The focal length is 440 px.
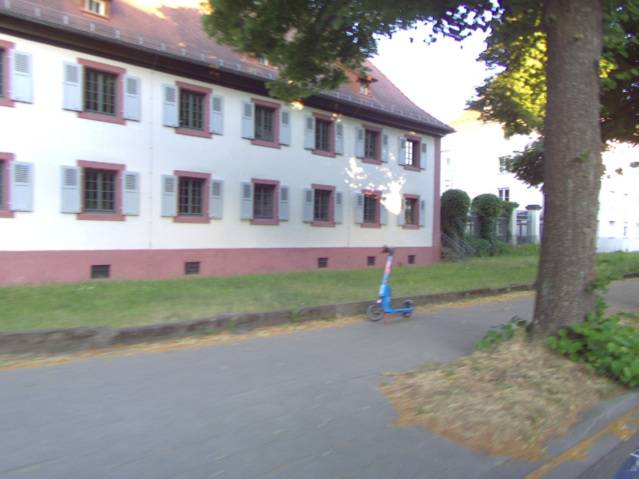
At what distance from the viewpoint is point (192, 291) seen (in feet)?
29.6

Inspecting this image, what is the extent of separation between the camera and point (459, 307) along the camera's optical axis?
8.85 metres

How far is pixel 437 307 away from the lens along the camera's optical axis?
881 cm

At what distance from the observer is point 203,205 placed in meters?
15.7

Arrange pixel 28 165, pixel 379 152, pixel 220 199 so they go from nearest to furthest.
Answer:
pixel 28 165 → pixel 220 199 → pixel 379 152

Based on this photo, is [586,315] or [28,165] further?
[28,165]

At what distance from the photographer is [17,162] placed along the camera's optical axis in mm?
11764

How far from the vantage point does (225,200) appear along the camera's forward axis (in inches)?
632

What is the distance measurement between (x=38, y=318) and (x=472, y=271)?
14287 mm

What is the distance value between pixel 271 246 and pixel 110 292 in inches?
347

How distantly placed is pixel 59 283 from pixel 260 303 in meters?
5.81

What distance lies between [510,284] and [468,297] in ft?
6.66

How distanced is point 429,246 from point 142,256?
608 inches

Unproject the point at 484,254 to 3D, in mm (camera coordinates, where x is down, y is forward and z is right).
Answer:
(809, 26072, 9490)

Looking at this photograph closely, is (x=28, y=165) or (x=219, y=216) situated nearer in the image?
(x=28, y=165)

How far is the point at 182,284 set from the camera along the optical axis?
10.7 meters

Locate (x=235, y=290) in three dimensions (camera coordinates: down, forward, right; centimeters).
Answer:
(109, 975, -188)

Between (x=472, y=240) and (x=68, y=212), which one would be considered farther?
(x=472, y=240)

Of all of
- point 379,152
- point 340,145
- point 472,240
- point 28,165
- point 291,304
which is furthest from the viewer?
point 472,240

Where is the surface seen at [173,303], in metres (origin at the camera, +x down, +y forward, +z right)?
(1.14, 7.98, -2.71)

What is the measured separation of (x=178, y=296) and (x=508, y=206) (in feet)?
87.0

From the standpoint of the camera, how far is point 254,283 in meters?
11.0

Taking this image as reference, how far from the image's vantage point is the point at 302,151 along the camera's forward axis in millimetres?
18424
